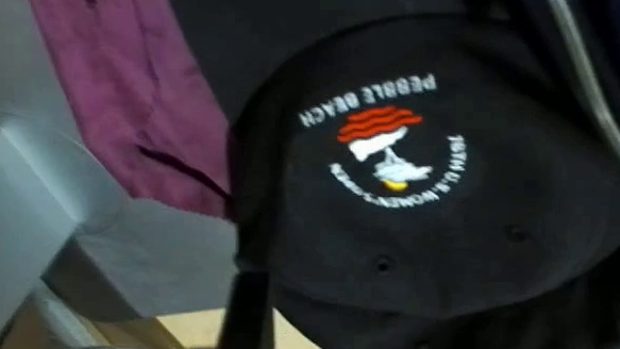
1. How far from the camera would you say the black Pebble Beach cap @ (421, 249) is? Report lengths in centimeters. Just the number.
30.8
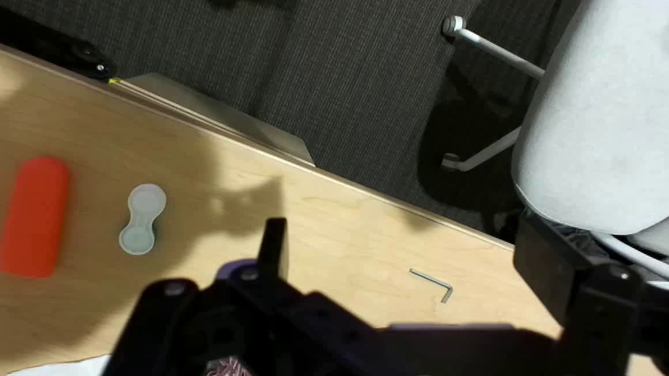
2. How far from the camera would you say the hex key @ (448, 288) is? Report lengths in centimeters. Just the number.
47.0
